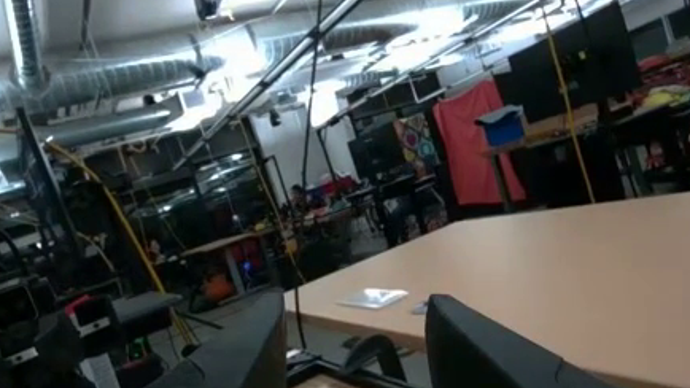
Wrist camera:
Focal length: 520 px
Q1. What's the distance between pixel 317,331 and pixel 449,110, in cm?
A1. Roughly 357.5cm.

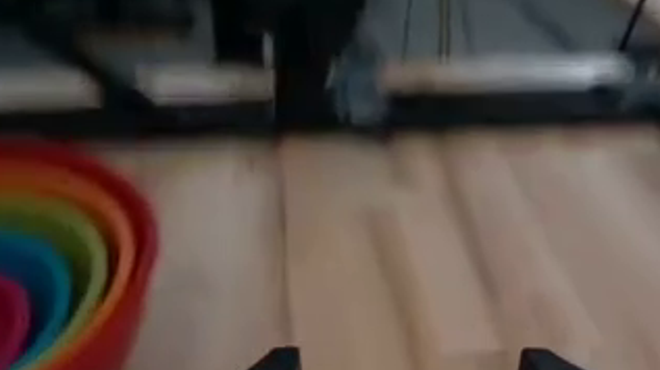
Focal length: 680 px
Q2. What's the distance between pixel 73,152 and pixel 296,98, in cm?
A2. Roughly 30.0cm.

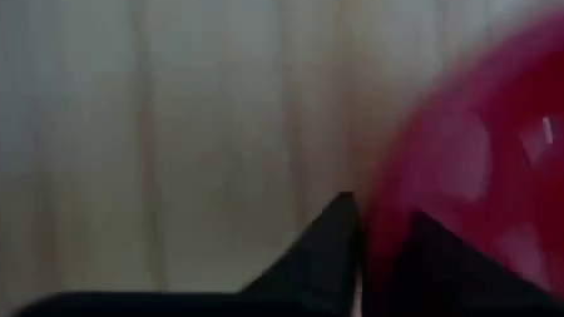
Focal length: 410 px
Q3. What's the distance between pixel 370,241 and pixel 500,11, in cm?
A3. Roughly 10.6cm.

